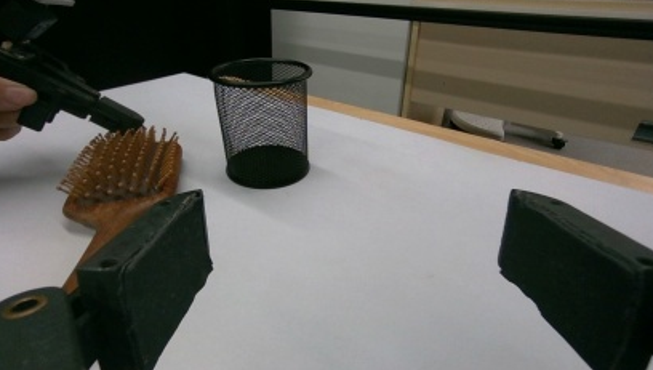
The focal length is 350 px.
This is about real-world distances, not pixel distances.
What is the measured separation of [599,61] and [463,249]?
1.23 metres

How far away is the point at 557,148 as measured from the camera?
1860 millimetres

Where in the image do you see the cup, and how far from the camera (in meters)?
(263, 125), 0.290 meters

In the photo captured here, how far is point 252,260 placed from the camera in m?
0.24

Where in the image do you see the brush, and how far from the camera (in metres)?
(125, 173), 0.276 metres

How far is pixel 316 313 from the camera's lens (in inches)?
7.98

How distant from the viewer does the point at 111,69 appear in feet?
2.83

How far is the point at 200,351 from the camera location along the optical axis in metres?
0.18

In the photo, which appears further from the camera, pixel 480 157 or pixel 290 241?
pixel 480 157

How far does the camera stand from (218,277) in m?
0.22

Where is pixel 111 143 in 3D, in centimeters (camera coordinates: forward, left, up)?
(30.5, 19.1, 3.7)

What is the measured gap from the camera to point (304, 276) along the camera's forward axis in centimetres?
22.7

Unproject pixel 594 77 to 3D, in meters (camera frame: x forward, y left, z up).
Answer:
(1.135, -0.878, 0.352)

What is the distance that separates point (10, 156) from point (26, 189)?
91mm

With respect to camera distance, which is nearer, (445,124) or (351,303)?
(351,303)

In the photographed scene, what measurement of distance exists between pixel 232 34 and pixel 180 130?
944 mm

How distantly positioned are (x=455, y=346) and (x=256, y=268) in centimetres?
12.8

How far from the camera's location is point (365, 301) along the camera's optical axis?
0.21m

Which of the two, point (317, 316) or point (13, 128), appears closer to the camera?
point (317, 316)
